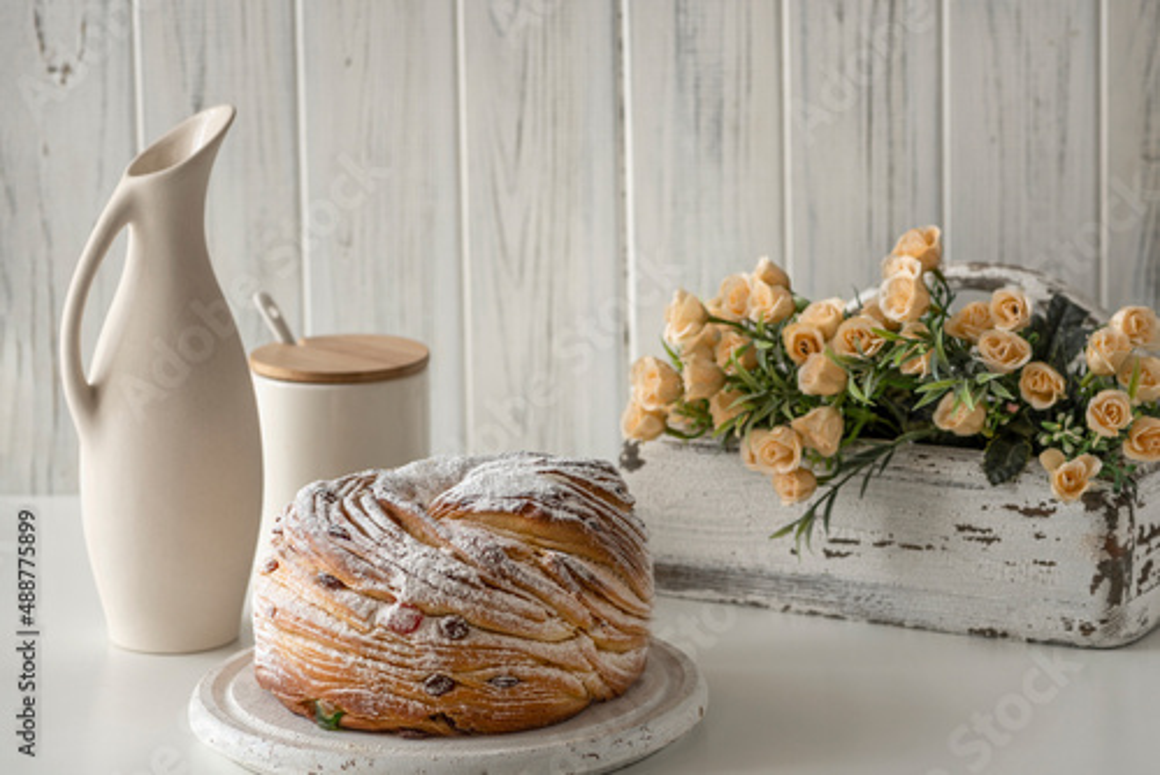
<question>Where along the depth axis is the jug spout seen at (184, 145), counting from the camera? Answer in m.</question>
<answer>1.35 metres or so.</answer>
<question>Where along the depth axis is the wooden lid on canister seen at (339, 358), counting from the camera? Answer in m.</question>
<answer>1.43 metres or so.</answer>
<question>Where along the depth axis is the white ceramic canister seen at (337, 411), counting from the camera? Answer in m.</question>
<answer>1.40 metres or so.</answer>
